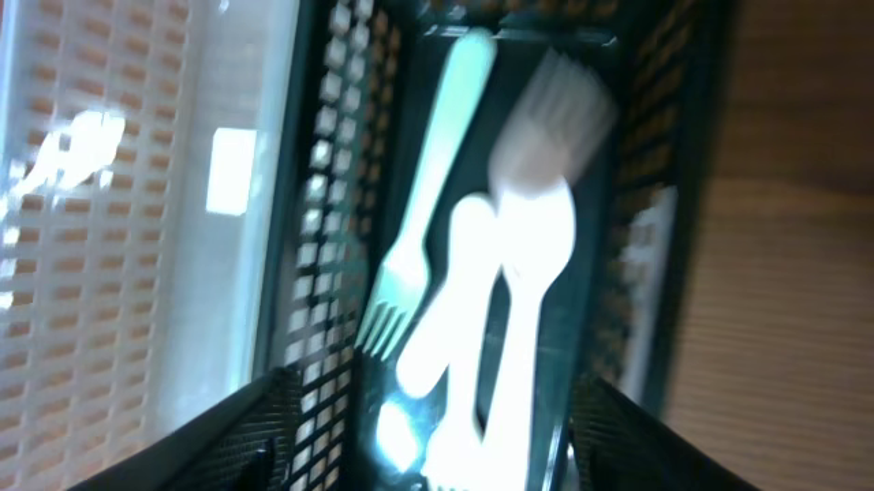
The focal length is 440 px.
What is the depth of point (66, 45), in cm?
18.4
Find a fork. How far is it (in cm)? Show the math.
Pixel: (404, 272)
Edges: (378, 355), (482, 30)
Span in pixels = √((482 − 378)² + (355 − 30)²) = 341 px
Actual span ≈ 16.1 cm
Distance from the camera = focal length × actual span ÷ span in pixels = 440 × 16.1 ÷ 341 = 20.8 cm
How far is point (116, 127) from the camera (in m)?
0.21
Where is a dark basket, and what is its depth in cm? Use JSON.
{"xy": [650, 41], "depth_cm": 16.9}
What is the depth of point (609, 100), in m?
0.20
